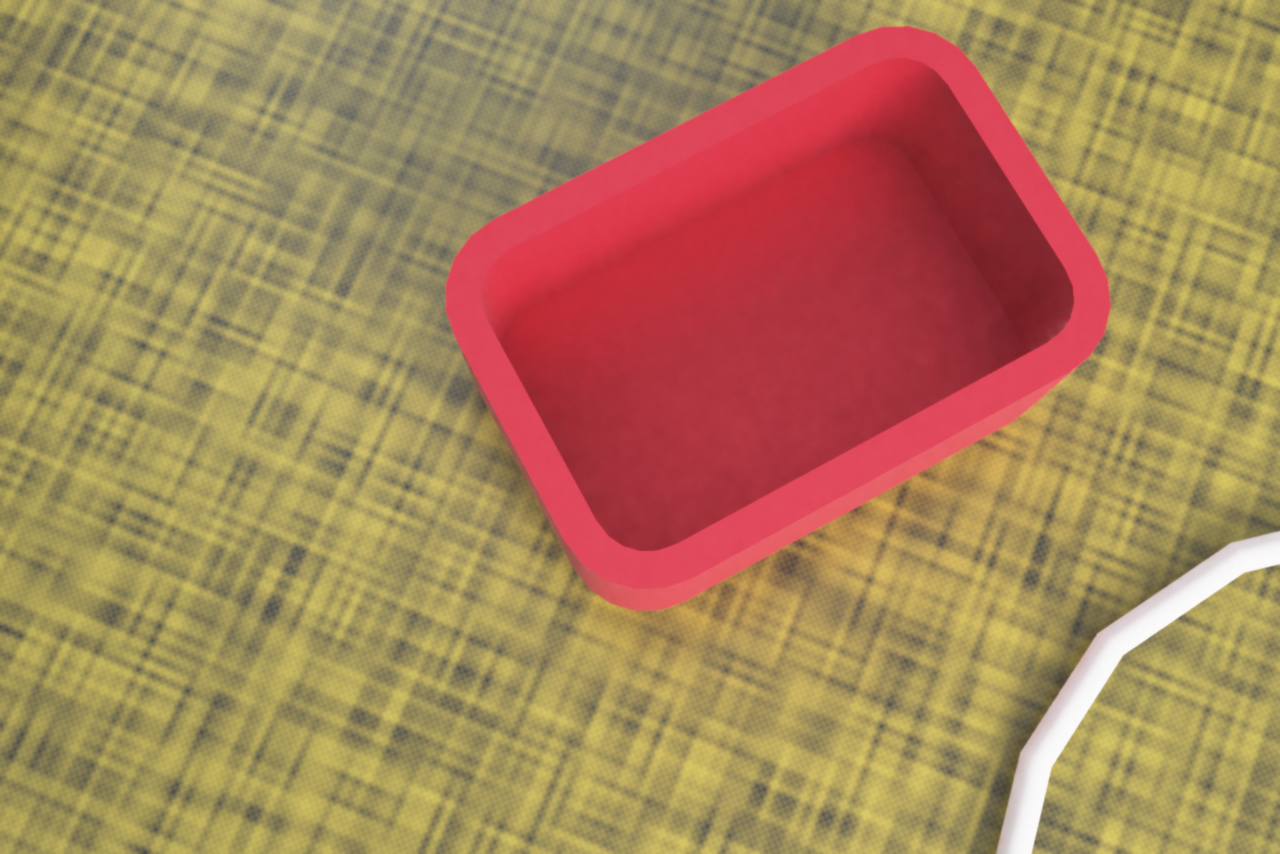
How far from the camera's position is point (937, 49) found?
9.64 inches

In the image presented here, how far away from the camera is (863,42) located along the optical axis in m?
0.245

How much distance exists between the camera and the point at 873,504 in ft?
0.868

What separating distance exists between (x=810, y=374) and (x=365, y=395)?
8.2 cm

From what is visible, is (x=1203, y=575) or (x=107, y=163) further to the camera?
(x=107, y=163)

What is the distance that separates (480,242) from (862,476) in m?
0.072

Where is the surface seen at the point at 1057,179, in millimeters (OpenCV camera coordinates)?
(80, -47, 278)

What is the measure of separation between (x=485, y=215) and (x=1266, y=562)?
0.155 m

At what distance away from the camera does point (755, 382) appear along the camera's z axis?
0.874ft

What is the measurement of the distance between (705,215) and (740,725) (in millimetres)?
94

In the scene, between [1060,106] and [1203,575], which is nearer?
[1203,575]

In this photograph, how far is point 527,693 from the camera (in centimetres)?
25.7

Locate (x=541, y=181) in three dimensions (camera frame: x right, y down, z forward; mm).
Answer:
(-19, -47, 278)

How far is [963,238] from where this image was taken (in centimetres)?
27.0

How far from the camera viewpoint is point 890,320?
0.269 meters

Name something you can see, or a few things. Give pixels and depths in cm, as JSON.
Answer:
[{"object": "tray", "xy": [774, 313], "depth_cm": 26.9}]

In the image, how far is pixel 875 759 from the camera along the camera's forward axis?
0.255 metres
